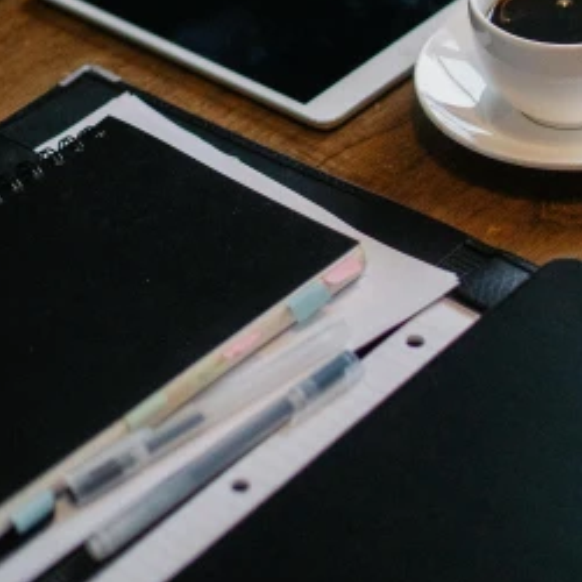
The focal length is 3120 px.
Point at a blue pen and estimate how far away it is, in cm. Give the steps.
Location: (222, 457)
Opposite edges: (89, 552), (357, 357)
Size in the image = √((357 - 89)² + (552 - 357)²) = 331 px
Real size ≈ 13.0 cm
Distance = focal length · real size / size in the image = 3120 · 13.0 / 331 = 122.5 cm
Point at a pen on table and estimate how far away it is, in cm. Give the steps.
Location: (208, 408)
Opposite edges: (68, 494), (345, 327)
Size in the image = √((345 - 68)² + (494 - 327)²) = 323 px
Real size ≈ 13.0 cm
Distance = focal length · real size / size in the image = 3120 · 13.0 / 323 = 125.6 cm
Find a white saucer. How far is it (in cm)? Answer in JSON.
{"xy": [571, 147], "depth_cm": 136.5}
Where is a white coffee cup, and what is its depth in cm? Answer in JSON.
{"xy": [569, 66], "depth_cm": 133.6}
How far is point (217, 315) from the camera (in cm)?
127.0
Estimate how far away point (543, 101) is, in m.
1.35
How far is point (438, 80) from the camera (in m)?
1.41
